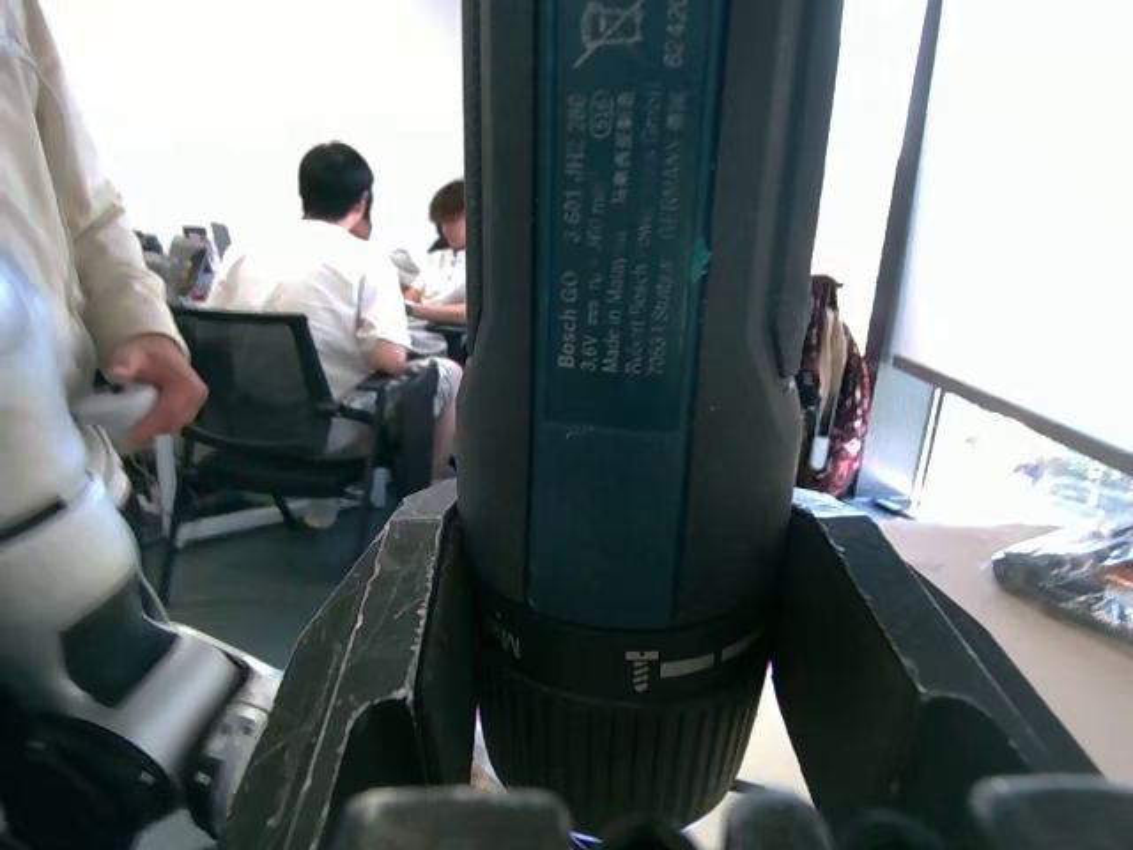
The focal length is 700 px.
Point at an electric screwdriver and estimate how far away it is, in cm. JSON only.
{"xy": [647, 133], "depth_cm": 5.9}
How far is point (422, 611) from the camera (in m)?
0.06
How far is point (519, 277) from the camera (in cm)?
6.4
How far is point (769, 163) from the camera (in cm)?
6.1
